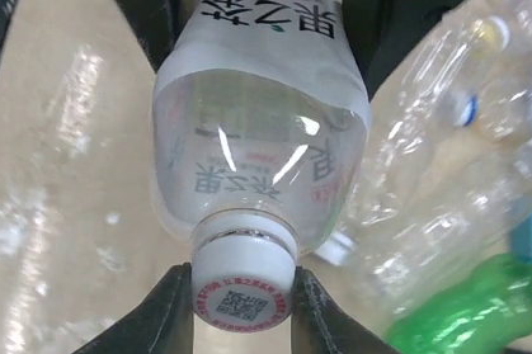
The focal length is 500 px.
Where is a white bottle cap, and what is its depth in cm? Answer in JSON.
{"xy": [338, 245], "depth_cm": 36.9}
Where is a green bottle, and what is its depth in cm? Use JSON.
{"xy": [471, 320], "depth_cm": 35.5}
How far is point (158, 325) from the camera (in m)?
0.097
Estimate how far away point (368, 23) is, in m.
0.167
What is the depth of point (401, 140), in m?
0.366
